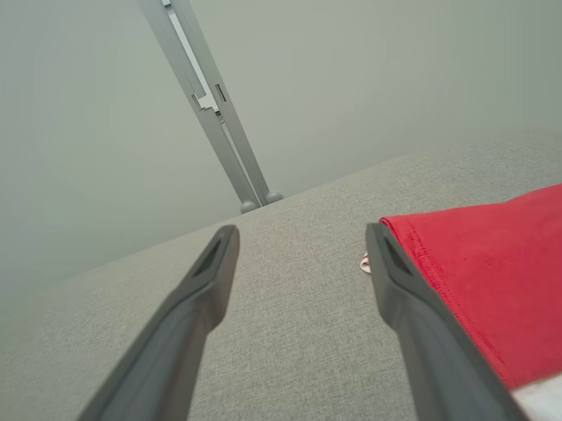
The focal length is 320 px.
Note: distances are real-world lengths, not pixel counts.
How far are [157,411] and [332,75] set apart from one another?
0.674 m

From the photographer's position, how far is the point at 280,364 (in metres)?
0.235

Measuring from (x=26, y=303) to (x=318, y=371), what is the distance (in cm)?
46.3

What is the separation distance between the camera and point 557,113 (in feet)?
2.322

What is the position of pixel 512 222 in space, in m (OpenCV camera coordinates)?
(0.178, 0.009, 0.236)

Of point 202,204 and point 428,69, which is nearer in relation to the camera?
point 428,69

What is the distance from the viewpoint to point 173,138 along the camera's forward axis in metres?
0.683

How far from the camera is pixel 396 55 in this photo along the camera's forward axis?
0.629m

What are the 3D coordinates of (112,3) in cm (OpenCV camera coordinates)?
(-29.7, -36.5, 55.3)

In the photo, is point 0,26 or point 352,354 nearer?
point 352,354

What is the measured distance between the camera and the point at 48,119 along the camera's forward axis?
2.094ft

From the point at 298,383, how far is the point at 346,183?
28.3 cm

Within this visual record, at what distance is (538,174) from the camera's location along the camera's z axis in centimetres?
31.4

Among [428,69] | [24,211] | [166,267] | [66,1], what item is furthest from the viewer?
[24,211]

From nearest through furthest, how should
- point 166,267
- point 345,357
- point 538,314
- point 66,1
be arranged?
point 538,314
point 345,357
point 166,267
point 66,1

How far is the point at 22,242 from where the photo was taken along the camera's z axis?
0.769 meters

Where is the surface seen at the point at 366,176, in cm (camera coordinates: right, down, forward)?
(11.9, -4.8, 44.2)

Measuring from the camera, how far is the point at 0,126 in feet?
2.081

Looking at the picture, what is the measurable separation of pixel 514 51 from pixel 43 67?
3.086 feet

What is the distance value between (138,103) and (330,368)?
2.035ft

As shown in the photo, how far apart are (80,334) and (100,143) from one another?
456 mm

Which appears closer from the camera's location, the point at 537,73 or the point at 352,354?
the point at 352,354

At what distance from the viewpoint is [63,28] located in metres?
0.564
